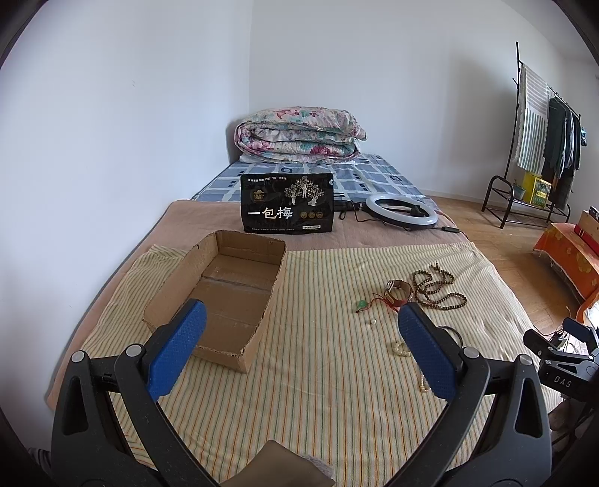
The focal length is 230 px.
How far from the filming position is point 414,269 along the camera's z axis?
1.552 ft

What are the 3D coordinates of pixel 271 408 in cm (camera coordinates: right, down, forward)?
(-3.7, 22.1, 23.7)

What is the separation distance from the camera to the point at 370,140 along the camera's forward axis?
1.65 metres

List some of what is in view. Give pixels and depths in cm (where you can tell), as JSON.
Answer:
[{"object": "folded quilt", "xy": [300, 137], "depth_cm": 122.2}, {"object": "empty open cardboard box", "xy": [225, 296], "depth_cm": 39.4}, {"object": "ring light", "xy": [401, 210]}, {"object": "black snack bag", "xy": [287, 204], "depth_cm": 58.2}]

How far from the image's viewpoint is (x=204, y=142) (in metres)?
0.91

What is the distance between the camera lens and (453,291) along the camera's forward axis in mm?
411

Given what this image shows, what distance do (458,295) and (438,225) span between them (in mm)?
341

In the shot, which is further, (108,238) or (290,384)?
(108,238)

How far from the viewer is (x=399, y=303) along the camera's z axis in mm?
382

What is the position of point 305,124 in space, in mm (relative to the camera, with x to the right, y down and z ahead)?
(29, -607, 1150)

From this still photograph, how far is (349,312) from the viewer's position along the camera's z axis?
0.38m

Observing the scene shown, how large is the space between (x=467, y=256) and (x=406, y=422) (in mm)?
482

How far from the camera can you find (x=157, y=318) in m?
0.30

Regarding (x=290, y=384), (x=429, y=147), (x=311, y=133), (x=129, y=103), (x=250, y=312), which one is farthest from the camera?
(x=429, y=147)

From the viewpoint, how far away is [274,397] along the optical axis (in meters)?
0.25

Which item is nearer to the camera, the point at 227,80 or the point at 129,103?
the point at 129,103

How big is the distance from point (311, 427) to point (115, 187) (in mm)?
624

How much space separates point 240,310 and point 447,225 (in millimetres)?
703
